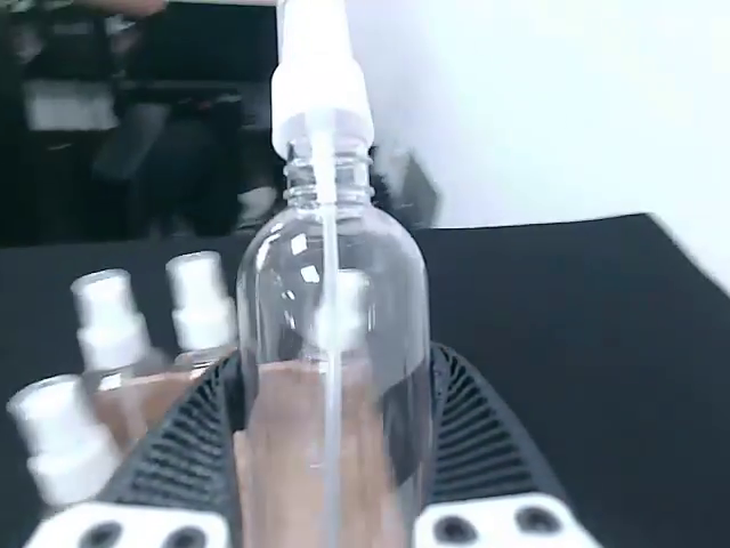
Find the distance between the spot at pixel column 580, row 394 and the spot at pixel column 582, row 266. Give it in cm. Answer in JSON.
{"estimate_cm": 13.5}

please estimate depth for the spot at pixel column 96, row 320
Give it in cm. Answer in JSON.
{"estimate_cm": 23.7}

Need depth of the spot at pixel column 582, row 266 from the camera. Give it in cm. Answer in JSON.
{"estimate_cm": 45.1}

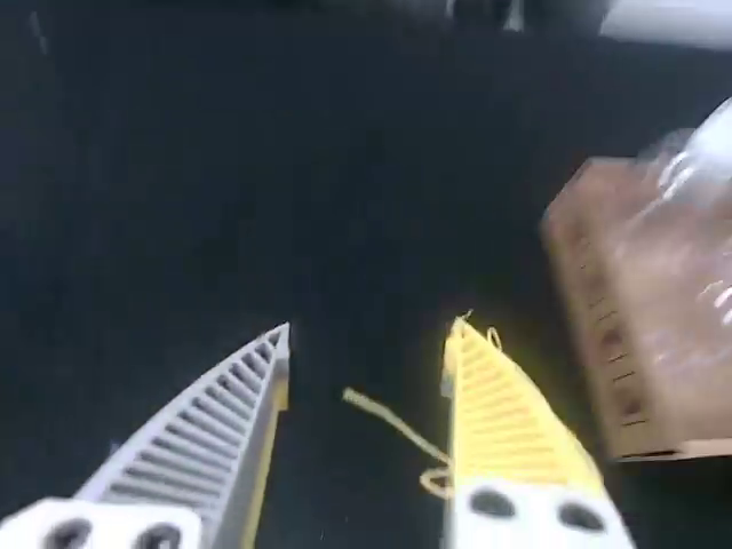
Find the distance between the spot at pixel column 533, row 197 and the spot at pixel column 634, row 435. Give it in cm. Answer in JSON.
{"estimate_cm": 15.3}

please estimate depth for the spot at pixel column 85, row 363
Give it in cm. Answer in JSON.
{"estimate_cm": 26.3}

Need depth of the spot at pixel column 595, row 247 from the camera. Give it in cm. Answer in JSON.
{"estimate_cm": 27.8}

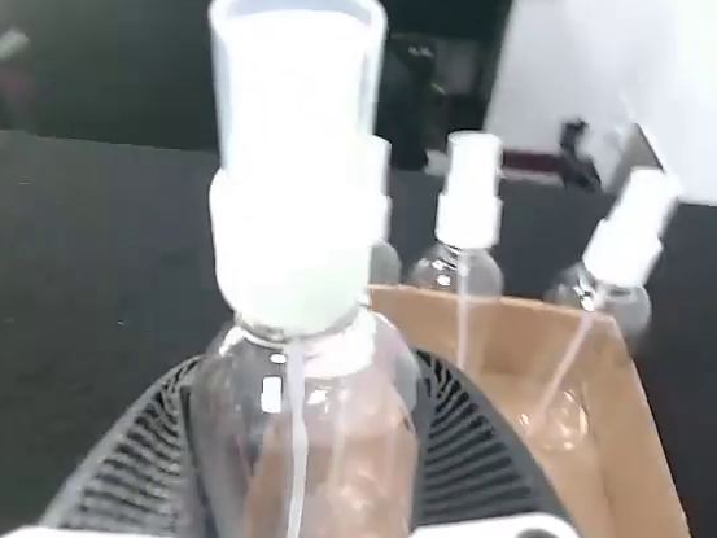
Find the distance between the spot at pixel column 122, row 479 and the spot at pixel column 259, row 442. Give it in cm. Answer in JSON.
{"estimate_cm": 2.5}

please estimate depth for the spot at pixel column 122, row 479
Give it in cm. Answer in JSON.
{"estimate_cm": 9.0}

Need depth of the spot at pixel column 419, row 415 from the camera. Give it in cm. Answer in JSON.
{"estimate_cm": 10.6}

